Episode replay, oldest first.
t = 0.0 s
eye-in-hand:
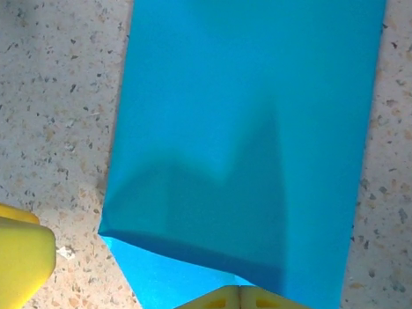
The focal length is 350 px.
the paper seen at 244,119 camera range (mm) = 128
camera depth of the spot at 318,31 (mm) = 119
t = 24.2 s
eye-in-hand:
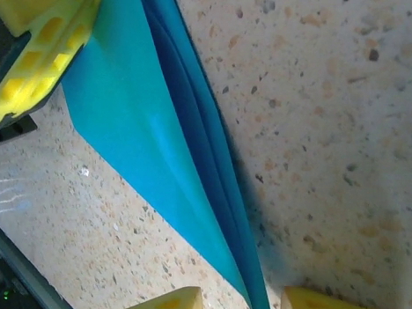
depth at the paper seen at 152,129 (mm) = 116
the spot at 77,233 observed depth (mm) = 212
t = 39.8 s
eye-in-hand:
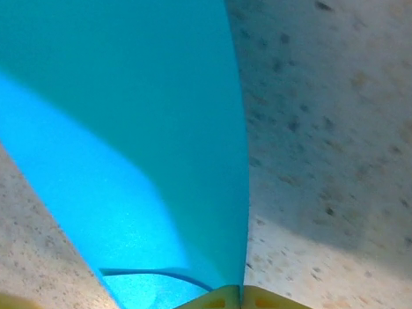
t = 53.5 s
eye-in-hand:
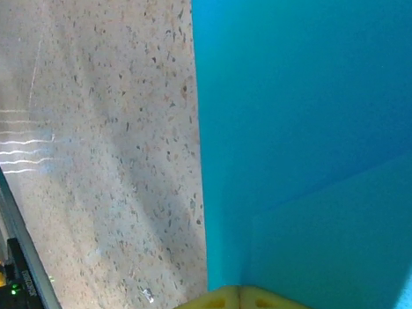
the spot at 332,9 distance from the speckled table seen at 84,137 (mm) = 164
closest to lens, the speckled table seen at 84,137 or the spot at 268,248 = spot at 268,248
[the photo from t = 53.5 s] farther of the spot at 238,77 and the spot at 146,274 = spot at 146,274
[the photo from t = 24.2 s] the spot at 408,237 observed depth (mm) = 63
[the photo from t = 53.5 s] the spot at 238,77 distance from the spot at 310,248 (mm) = 47
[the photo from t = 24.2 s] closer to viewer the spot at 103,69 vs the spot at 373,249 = spot at 373,249
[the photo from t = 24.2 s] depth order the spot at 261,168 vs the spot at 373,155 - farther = spot at 261,168
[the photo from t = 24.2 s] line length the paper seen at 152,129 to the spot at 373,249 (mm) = 76
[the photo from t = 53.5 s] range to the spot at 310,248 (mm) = 74
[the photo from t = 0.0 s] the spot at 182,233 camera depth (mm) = 133
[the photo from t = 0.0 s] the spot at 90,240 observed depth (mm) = 151
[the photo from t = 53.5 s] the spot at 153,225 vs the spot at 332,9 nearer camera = spot at 332,9
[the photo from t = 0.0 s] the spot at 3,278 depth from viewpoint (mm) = 91
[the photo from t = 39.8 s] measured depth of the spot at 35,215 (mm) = 215
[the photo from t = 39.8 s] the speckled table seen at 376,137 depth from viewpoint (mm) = 83
